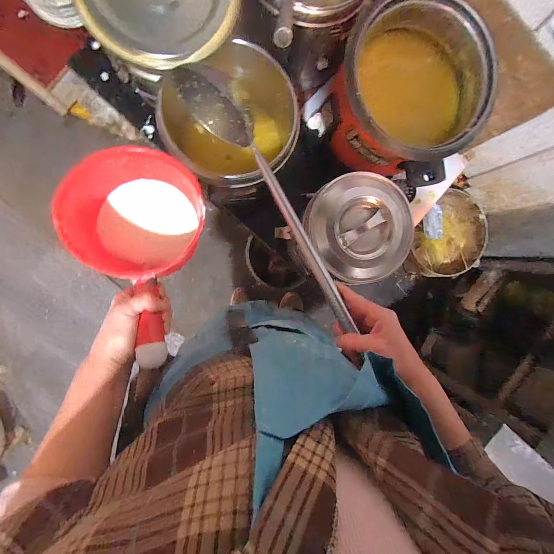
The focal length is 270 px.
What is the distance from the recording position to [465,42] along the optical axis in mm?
546

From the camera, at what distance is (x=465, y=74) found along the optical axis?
570 mm

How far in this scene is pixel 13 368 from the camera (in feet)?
3.670

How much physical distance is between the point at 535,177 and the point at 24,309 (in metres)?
1.847

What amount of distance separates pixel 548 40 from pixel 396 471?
2.588ft

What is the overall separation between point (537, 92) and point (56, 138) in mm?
1518

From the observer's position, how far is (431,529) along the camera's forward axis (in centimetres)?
14.0

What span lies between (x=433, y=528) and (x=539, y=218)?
1054 mm

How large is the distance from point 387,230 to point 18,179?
1388 mm

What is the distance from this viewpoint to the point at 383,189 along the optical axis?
20.52 inches

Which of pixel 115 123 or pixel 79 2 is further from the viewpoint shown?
pixel 115 123

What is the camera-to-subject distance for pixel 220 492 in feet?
0.474

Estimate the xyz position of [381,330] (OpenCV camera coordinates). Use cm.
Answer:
(12.7, 6.4, 32.9)

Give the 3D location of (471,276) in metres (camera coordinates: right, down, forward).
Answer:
(0.799, -0.004, 1.112)

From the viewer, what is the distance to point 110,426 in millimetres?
306

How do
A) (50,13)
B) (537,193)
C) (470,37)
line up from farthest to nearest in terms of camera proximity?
(537,193)
(50,13)
(470,37)

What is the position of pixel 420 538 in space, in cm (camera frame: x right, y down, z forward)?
(7.3, 13.4, 13.8)

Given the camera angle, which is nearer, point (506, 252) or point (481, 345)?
point (506, 252)

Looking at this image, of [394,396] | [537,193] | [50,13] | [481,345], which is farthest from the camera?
[481,345]

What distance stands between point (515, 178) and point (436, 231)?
25.2 cm

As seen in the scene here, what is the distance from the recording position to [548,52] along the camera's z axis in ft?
1.687

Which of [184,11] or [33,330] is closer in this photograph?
[184,11]

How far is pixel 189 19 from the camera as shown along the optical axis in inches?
19.14
